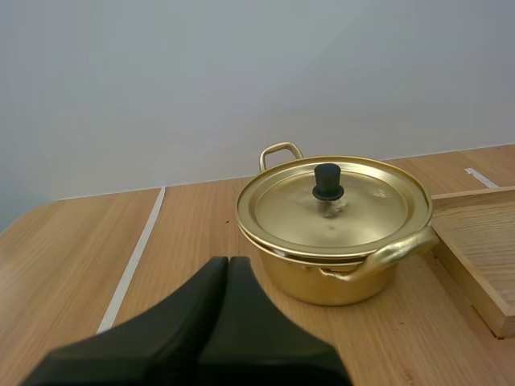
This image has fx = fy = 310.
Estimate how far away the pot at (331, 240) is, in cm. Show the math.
Physical size ≈ 15.6 cm
Edge pixels: (236, 209), (427, 248)
Size in pixels = √((427 − 236)² + (248 − 209)²) = 195 px
Distance = focal length × physical size / size in pixels = 310 × 15.6 / 195 = 24.8 cm
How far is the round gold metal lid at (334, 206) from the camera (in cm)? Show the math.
Physical size ≈ 16.5 cm
Edge pixels: (236, 212), (431, 201)
Size in pixels = √((431 − 236)² + (212 − 201)²) = 195 px
Distance = focal length × physical size / size in pixels = 310 × 16.5 / 195 = 26.2 cm
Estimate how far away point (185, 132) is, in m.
0.450
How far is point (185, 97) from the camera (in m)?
0.423
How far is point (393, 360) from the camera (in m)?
0.222
